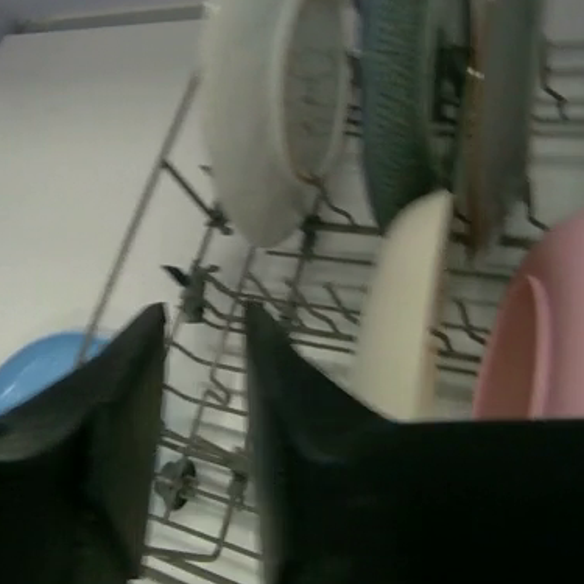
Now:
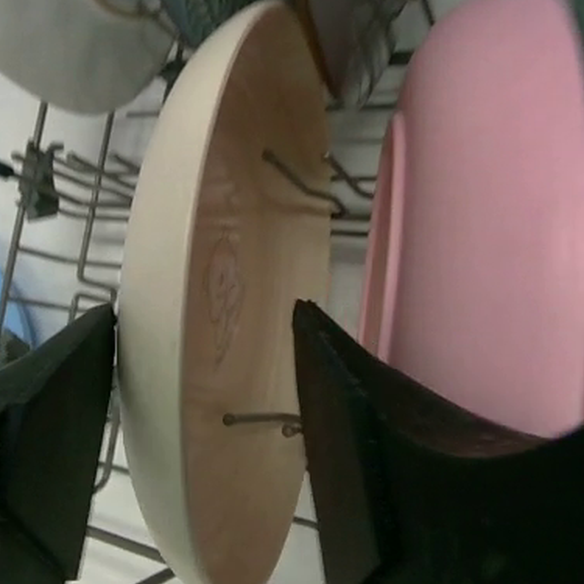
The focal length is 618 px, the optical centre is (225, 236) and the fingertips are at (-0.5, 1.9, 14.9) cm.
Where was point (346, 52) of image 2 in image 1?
[482, 232]
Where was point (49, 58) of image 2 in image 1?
[254, 204]
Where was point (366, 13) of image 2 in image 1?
[495, 208]
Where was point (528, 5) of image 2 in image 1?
out of view
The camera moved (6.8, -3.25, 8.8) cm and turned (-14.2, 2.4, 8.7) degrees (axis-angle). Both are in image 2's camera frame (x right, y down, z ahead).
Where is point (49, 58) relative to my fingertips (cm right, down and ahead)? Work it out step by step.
Same point in image 1: (254, 204)
Lens distortion: small
Corrected for the turn = (254, 204) rotated by (14.2, -2.4, -8.7) degrees = (211, 44)
Disparity in x = 211 − 49 = 162 px
Pixels from centre = 211 − 225 = -14 px
Depth = (focal length × move right − pixels from centre × move ahead) ÷ disparity = (618 × 6.8 − (-14) × 8.8) ÷ 162 = (4202.4 − (-123.2)) ÷ 162 = 4325.6 ÷ 162 = 26.7 cm
Right of the camera = (x − centre x) × depth ÷ focal length = (49 − 225) × 26.7 ÷ 618 = -7.6 cm
Down from the camera = (y − centre y) × depth ÷ focal length = (58 − 236) × 26.7 ÷ 618 = -7.7 cm
From the fingertips = (right, down, depth) − fingertips = (-7.6, -7.7, 26.7) − (-0.5, 1.9, 14.9) = (-7.1, -9.6, 11.8) cm
Between the fingers? no
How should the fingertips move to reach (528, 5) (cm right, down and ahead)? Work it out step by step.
Same point in image 1: out of view, so can't triangulate
Estimated depth ≈ 13.0 cm
Right of the camera = (x − centre x) × depth ÷ focal length = (528 − 225) × 13.0 ÷ 618 = 6.4 cm
Down from the camera = (y − centre y) × depth ÷ focal length = (5 − 236) × 13.0 ÷ 618 = -4.9 cm
From the fingertips = (right, down, depth) − fingertips = (6.4, -4.9, 13.0) − (-0.5, 1.9, 14.9) = (6.9, -6.8, -1.9) cm
Between the fingers? no
